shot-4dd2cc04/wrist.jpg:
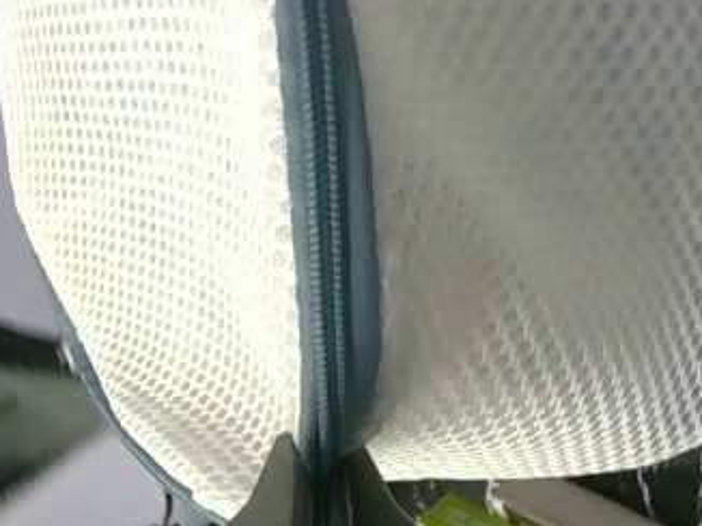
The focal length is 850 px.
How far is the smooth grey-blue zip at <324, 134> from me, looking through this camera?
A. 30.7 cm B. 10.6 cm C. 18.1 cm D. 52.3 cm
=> B
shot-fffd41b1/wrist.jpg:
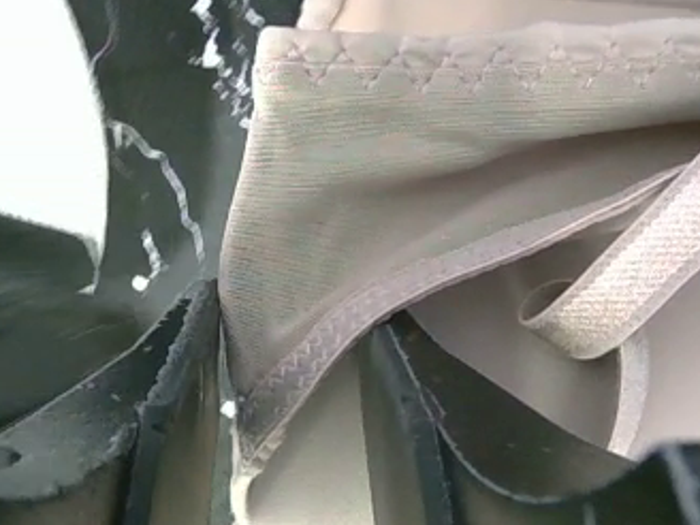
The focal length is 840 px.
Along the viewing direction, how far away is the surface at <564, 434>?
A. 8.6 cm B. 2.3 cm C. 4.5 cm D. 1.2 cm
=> A
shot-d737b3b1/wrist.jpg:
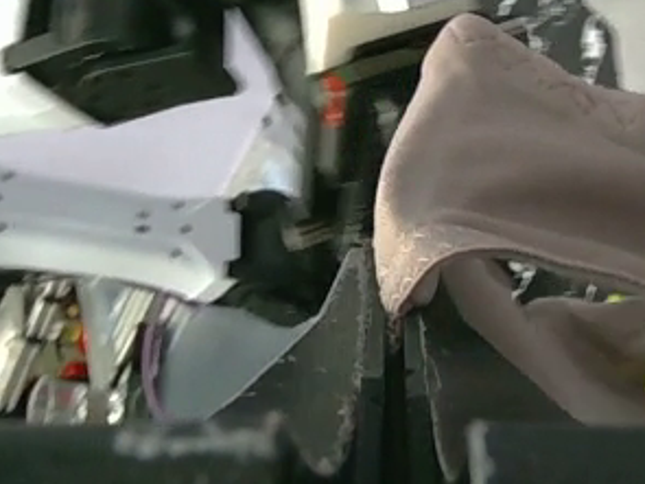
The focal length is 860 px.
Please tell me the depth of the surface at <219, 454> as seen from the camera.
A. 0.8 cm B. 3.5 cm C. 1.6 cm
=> B
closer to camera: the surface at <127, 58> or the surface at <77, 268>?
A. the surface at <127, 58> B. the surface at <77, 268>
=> A
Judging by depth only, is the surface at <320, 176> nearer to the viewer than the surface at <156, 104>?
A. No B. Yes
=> B
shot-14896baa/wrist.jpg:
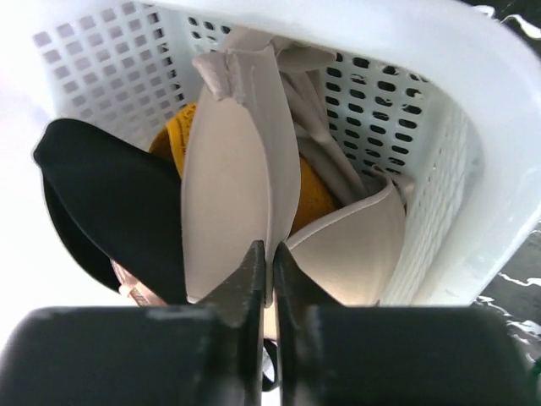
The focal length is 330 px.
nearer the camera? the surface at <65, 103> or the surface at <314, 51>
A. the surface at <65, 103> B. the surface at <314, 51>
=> B
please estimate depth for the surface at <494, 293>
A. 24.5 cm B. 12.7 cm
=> A
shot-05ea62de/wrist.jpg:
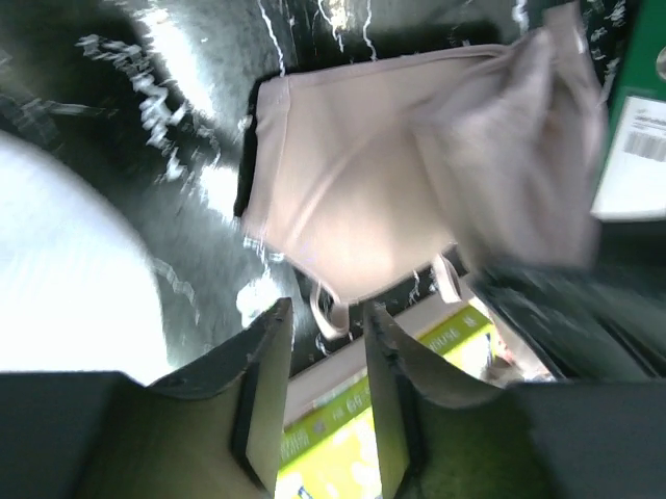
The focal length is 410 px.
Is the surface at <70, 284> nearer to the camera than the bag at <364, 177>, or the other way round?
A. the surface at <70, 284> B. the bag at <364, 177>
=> A
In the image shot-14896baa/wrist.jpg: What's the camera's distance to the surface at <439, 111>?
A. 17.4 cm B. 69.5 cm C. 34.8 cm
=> A
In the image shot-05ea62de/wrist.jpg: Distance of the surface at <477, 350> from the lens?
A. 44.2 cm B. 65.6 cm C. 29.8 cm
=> C
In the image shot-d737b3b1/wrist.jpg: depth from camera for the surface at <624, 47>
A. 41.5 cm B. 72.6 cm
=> A
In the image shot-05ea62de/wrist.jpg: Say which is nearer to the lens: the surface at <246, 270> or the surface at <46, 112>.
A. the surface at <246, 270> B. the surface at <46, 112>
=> B
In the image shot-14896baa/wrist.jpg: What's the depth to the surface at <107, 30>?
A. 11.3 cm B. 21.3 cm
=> B
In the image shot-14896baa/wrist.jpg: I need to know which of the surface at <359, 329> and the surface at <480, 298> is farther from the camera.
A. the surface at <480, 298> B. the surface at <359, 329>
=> A
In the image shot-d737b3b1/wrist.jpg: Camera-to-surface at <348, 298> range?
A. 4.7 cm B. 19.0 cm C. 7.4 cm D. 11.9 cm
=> D
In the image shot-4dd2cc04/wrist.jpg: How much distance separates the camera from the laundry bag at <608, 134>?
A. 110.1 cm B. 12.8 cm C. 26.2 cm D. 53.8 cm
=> B
